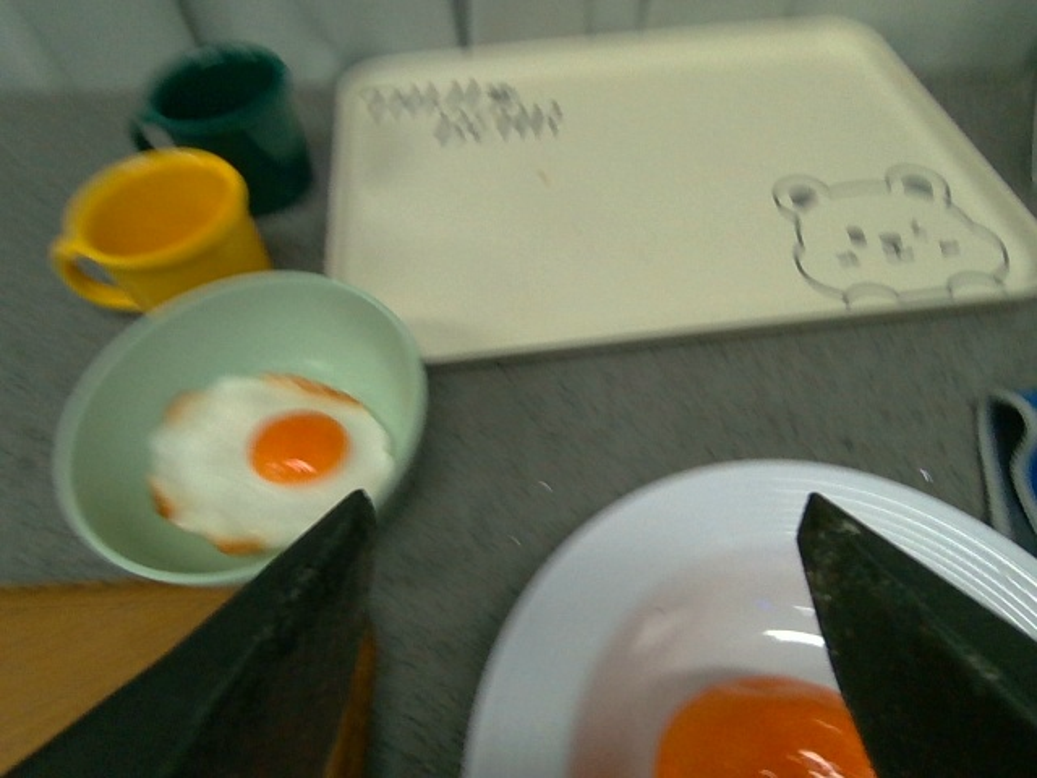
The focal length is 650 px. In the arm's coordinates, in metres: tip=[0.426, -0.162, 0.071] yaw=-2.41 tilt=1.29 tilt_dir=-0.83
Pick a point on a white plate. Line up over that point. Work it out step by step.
White plate: at (674, 592)
Where the gripper would land: (552, 760)
Offset right in the picture ~ 0.047 m
Offset up in the picture ~ 0.055 m
Picture right, in the arm's axes = (cos(yaw), sin(yaw)) = (cos(-2.41), sin(-2.41)) = (-0.744, -0.668)
Picture up, in the arm's axes = (-sin(yaw), cos(yaw)) = (0.668, -0.744)
Move = offset right * picture right + offset up * picture up = 0.047 * (-0.744, -0.668) + 0.055 * (0.668, -0.744) = (0.002, -0.072) m
New position = tip + move = (0.426, -0.162) + (0.002, -0.072) = (0.428, -0.234) m
Length of the move = sqrt(0.002**2 + (-0.072)**2) = 0.072 m
Lined up to begin with (within 0.02 m)? 0.072 >= 0.02, so no
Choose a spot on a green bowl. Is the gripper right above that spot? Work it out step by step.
Green bowl: at (308, 324)
Where the gripper would land: (552, 760)
Offset right in the picture ~ -0.105 m
Offset up in the picture ~ 0.166 m
Picture right, in the arm's axes = (cos(yaw), sin(yaw)) = (cos(-2.41), sin(-2.41)) = (-0.744, -0.668)
Picture up, in the arm's axes = (-sin(yaw), cos(yaw)) = (0.668, -0.744)
Move = offset right * picture right + offset up * picture up = -0.105 * (-0.744, -0.668) + 0.166 * (0.668, -0.744) = (0.189, -0.053) m
New position = tip + move = (0.426, -0.162) + (0.189, -0.053) = (0.615, -0.215) m
Length of the move = sqrt(0.189**2 + (-0.053)**2) = 0.196 m
Lined up (within 0.02 m)? 0.196 >= 0.02, so no
